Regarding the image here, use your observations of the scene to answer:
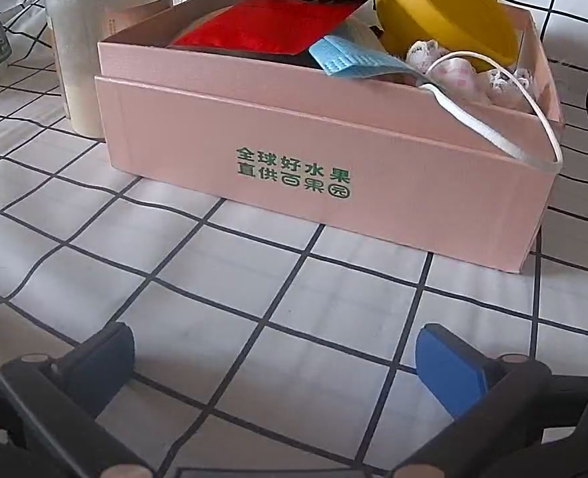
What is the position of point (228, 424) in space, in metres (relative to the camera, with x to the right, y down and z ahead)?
(-0.017, 0.052, 0.132)

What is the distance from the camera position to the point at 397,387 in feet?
0.474

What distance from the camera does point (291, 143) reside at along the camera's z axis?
192mm

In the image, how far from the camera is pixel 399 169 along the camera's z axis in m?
0.181

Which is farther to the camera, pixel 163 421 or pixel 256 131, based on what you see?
pixel 256 131

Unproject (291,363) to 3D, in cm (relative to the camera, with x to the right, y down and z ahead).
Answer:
(-0.1, 3.8, 15.1)

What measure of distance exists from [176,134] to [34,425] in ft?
0.535

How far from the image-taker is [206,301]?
0.557 ft

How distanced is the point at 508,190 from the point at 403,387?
80 mm

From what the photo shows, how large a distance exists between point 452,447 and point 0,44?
0.412 m

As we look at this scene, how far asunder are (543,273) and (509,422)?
13.6 centimetres

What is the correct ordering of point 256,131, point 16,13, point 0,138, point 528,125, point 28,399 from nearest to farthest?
1. point 28,399
2. point 528,125
3. point 256,131
4. point 0,138
5. point 16,13

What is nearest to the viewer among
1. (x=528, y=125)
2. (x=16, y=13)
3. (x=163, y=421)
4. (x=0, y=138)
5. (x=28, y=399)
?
(x=28, y=399)

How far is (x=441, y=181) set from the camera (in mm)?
177

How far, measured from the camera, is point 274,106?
0.611ft

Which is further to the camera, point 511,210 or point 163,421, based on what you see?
point 511,210

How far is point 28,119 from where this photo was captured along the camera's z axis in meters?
0.282

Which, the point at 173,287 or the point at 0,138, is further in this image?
the point at 0,138

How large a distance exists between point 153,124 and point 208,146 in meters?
0.028

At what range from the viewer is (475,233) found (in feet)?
0.598

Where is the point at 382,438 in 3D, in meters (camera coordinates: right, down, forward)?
(0.025, 0.056, 0.131)

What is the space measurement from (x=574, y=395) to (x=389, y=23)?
21.7 cm

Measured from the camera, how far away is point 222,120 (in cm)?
19.7
